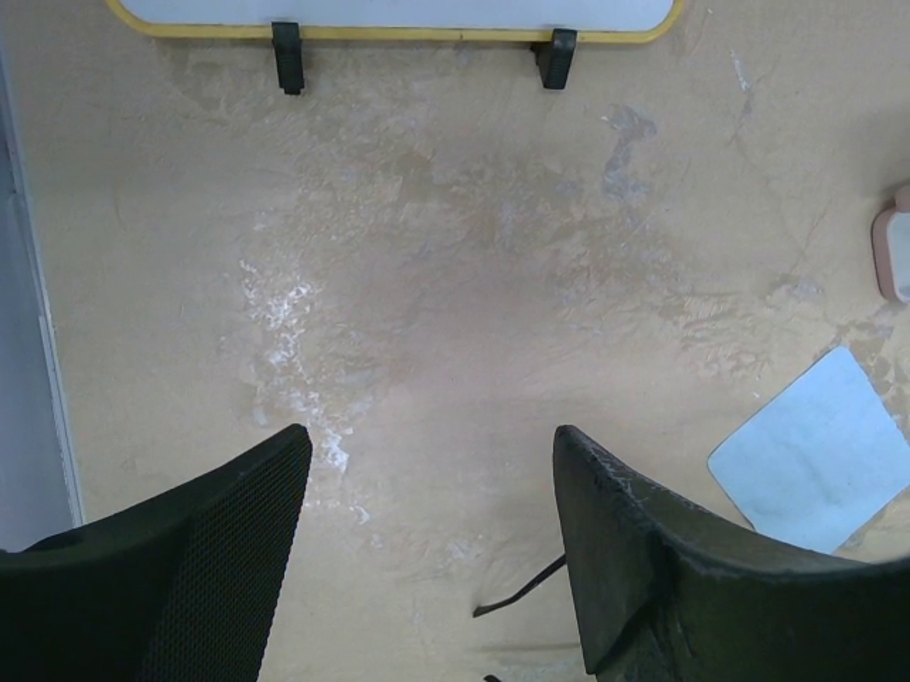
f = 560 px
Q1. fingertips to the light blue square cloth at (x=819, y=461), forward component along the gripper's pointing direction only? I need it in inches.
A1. 5.2 inches along the approach axis.

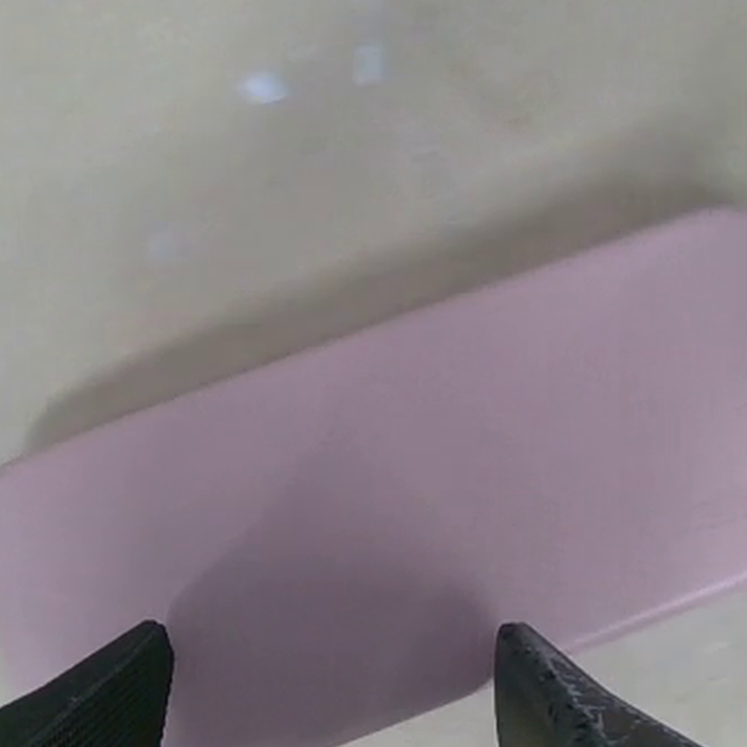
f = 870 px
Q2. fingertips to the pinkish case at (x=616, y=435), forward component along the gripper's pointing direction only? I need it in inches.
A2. 1.1 inches along the approach axis.

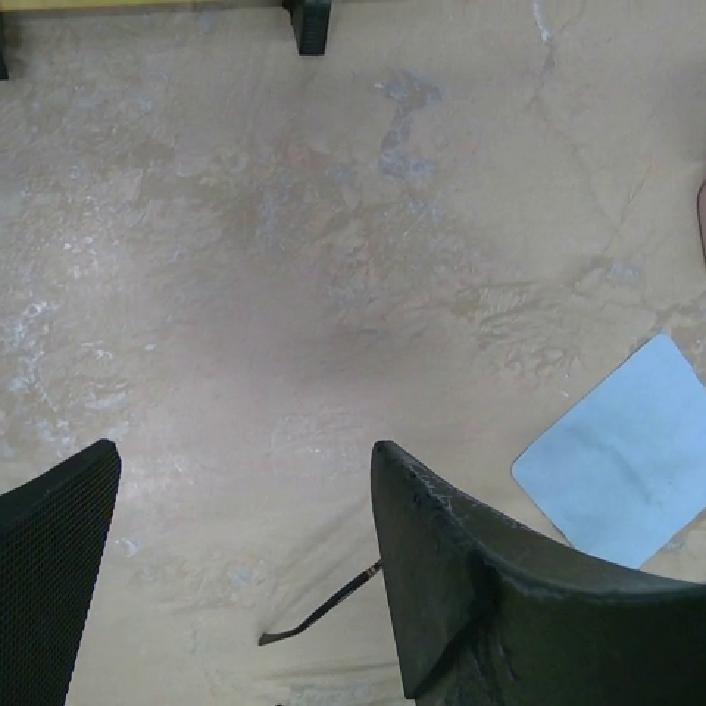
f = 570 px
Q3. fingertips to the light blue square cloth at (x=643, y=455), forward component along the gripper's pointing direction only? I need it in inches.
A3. 5.1 inches along the approach axis.

